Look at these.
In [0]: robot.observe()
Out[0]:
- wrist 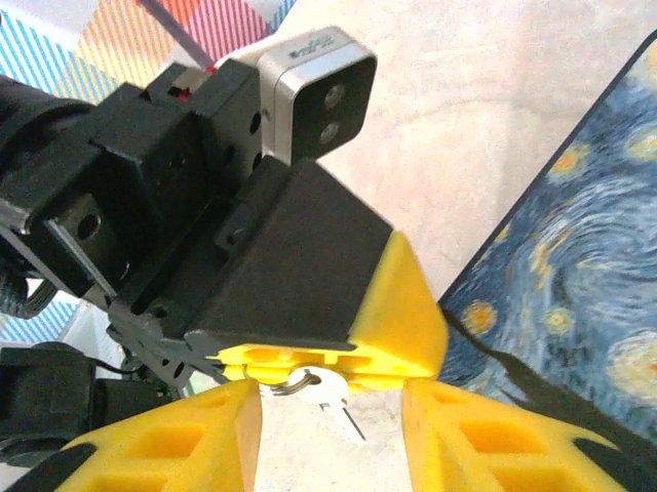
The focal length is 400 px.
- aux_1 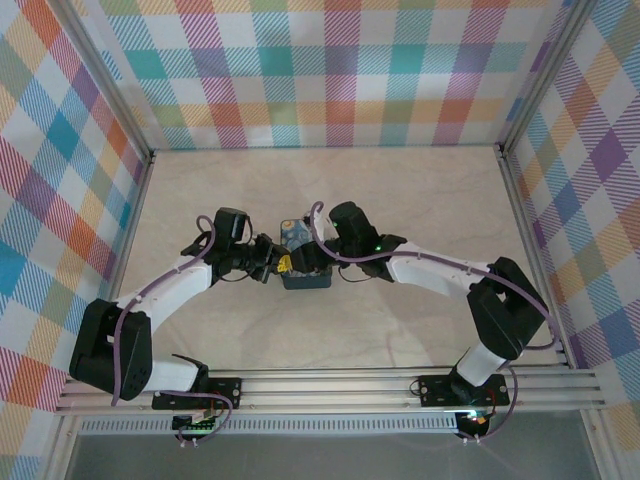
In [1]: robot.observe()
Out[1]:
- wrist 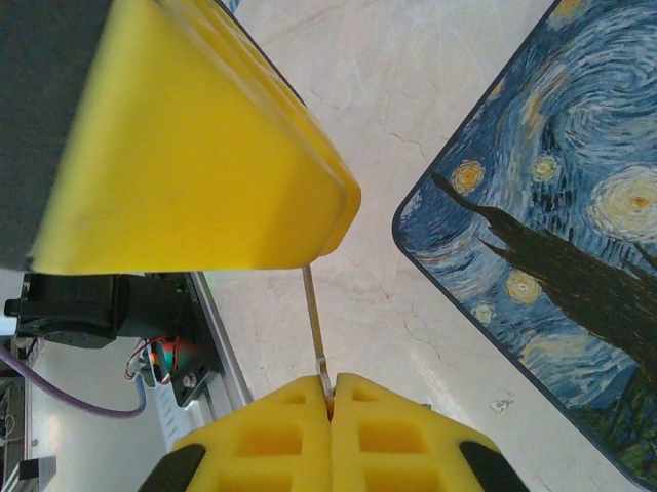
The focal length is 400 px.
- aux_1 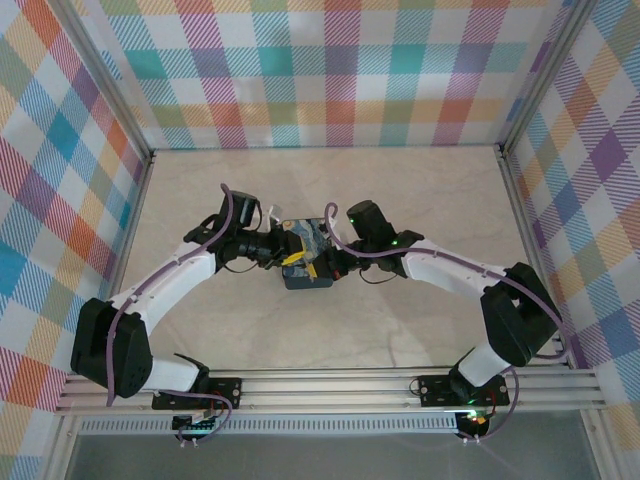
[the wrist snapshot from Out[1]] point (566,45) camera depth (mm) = 140
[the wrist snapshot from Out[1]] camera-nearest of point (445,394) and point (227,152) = point (227,152)
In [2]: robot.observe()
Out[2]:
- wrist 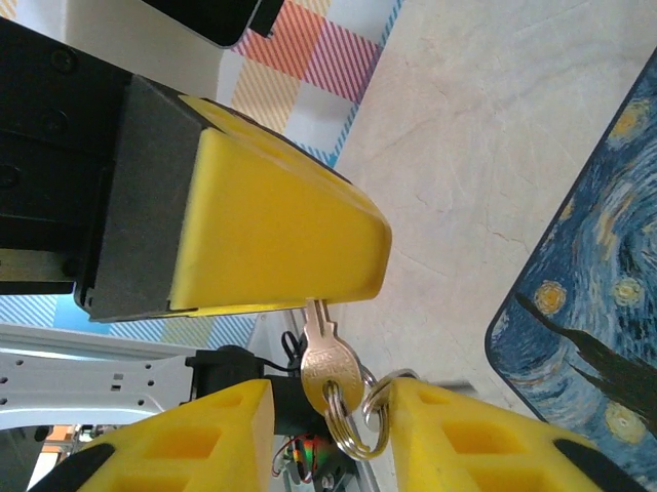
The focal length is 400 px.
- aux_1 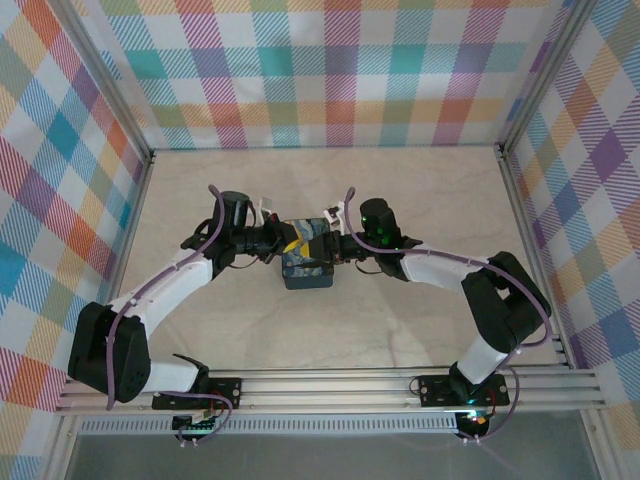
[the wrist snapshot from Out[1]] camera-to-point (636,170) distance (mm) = 119
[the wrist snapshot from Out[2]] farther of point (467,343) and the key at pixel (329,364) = point (467,343)
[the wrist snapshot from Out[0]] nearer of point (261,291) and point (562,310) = point (261,291)
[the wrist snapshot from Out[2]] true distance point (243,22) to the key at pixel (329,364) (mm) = 107
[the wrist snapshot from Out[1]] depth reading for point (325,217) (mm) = 66
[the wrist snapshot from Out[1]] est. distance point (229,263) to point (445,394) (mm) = 198
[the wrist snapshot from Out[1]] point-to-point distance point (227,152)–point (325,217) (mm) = 20
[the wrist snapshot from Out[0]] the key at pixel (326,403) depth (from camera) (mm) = 127
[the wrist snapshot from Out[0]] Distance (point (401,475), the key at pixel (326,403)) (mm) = 143
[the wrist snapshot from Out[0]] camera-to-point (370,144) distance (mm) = 335
